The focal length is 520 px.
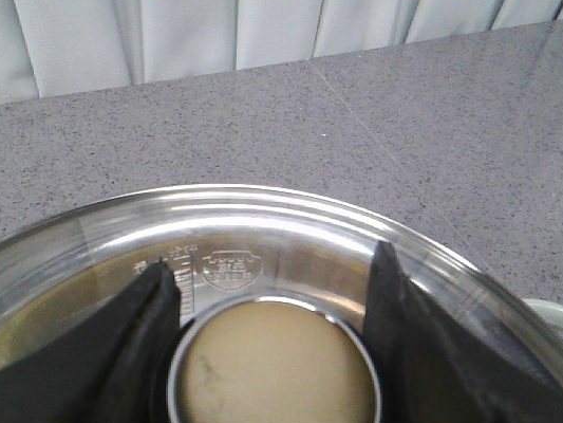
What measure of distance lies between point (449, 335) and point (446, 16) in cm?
60.5

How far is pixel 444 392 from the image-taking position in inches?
3.34

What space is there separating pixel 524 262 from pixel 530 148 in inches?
5.95

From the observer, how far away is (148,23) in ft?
1.51

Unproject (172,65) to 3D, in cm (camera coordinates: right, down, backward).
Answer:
(-10.7, -14.4, -50.4)

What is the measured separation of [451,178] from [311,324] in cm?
37.6

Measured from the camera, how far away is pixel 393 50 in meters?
0.60

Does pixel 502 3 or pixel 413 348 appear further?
pixel 502 3

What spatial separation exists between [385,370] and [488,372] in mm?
34

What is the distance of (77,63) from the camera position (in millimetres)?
458

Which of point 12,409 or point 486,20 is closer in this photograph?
point 12,409

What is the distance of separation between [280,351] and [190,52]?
0.45m

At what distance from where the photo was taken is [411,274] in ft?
0.66

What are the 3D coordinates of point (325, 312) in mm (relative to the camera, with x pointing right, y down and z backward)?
(9, 21, -110)

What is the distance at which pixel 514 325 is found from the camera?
18.0 cm

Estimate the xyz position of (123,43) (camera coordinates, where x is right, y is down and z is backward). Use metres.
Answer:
(-0.144, -0.152, -0.467)

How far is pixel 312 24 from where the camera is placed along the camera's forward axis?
0.54 meters

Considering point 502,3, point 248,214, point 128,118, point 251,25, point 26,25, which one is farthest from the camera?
point 502,3

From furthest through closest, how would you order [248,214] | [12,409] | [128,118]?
1. [128,118]
2. [248,214]
3. [12,409]

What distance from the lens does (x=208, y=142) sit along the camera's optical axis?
45.2 cm

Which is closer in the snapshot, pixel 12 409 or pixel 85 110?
pixel 12 409

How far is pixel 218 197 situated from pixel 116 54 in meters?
0.31

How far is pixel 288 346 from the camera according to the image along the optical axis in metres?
0.10
